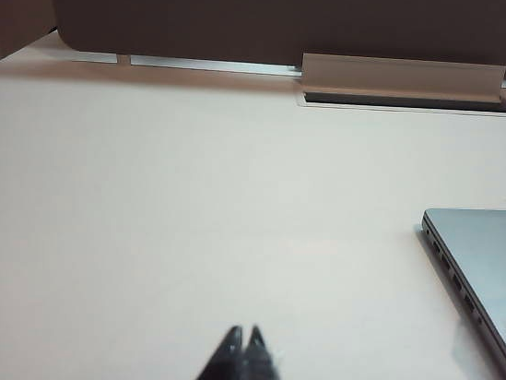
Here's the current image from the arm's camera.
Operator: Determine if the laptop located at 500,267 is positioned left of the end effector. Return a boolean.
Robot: False
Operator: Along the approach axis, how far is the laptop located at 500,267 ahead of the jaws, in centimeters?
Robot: 18.9
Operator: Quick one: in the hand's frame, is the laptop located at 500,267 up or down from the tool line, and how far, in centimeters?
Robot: 14.2 down
